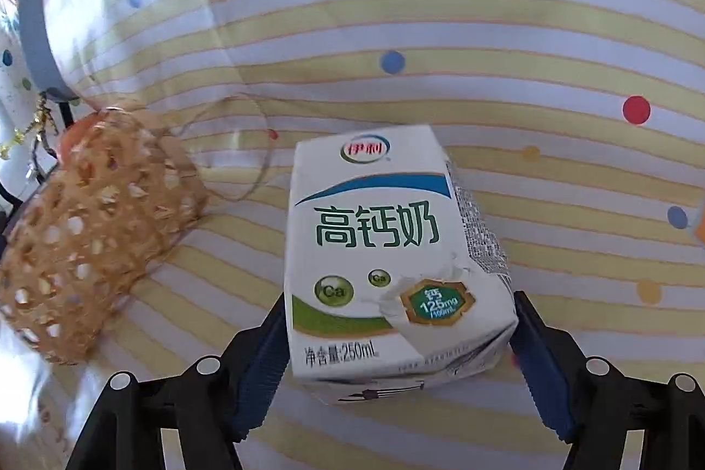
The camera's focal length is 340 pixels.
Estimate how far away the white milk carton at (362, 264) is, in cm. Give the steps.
True span ≈ 7.2 cm
Edges: (284, 278), (497, 241)
Span in the image = √((497 − 284)² + (278 − 241)²) = 216 px
Distance from the camera = focal length × true span ÷ span in the image = 340 × 7.2 ÷ 216 = 11.3 cm
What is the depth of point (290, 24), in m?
0.134
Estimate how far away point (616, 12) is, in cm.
10.1
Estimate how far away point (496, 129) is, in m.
0.158
